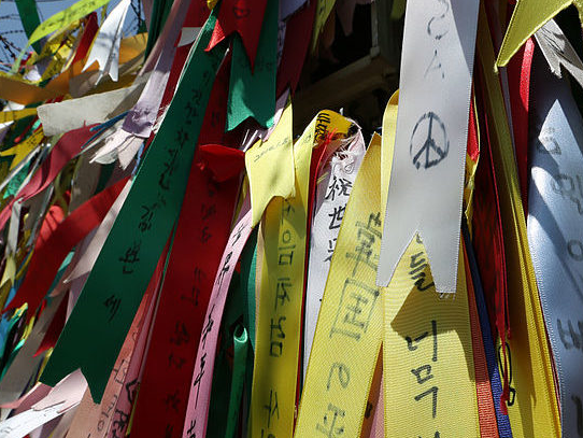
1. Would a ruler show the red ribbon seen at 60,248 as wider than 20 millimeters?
yes
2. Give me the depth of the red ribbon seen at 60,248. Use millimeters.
768 millimeters
